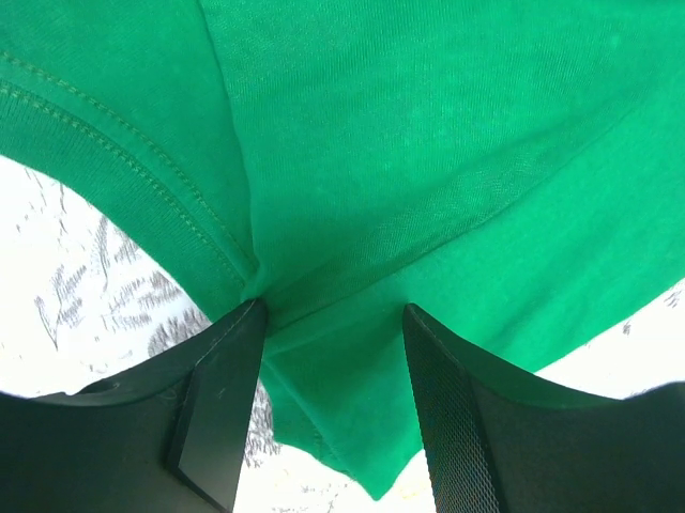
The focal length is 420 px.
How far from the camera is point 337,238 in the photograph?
5.47 inches

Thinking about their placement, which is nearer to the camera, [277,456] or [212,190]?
[212,190]

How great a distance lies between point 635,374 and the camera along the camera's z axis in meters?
0.19

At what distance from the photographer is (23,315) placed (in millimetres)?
143

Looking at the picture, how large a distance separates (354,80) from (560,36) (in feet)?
0.20

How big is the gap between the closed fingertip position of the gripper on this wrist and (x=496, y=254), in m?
0.06

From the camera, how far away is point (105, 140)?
116 millimetres

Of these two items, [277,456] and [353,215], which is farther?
[277,456]

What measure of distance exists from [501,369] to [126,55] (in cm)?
11.9

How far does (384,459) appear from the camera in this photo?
0.612ft

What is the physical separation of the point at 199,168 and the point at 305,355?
0.250ft

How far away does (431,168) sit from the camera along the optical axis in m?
0.13

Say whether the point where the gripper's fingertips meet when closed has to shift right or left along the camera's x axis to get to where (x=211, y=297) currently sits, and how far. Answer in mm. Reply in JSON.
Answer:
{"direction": "left", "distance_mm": 40}

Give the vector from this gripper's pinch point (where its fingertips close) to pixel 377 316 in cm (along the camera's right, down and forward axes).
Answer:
(1.7, 0.2, 0.2)

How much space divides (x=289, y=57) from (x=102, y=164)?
61mm

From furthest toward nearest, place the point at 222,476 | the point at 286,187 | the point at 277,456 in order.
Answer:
the point at 277,456 → the point at 286,187 → the point at 222,476

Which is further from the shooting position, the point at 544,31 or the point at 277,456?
the point at 277,456

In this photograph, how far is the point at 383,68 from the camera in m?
0.12

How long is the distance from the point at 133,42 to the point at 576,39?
0.397 ft

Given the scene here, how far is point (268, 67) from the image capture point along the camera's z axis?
112mm

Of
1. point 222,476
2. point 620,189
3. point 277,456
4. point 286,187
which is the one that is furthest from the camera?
point 277,456

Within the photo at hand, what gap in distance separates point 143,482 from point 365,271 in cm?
9.5

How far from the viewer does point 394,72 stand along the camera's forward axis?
117mm

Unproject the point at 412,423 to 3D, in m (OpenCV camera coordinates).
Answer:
(0.034, 0.071, 0.181)

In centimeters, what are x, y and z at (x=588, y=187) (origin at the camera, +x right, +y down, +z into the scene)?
(8.9, -2.6, 14.6)

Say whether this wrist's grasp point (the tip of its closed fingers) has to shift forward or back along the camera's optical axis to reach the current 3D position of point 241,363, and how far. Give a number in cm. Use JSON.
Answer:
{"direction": "back", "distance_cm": 3.3}

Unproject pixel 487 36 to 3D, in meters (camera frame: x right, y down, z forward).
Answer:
(0.042, -0.062, 0.115)
